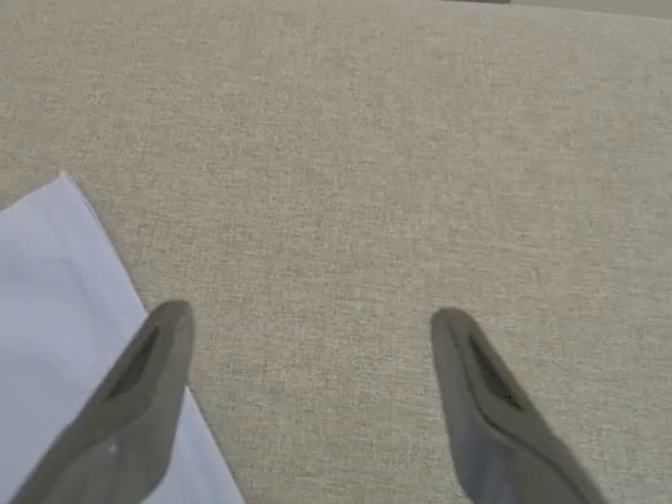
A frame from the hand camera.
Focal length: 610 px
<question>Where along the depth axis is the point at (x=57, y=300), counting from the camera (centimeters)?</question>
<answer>That's 25.0 cm.</answer>
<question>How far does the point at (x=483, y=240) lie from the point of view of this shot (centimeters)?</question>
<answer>28.1 cm from the camera.</answer>
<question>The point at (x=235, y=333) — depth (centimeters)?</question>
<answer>Maybe 25.2 cm.</answer>
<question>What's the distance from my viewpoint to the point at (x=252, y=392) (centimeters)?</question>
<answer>Estimated at 24.2 cm.</answer>
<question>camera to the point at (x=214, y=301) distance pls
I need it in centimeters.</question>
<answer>25.8 cm.</answer>
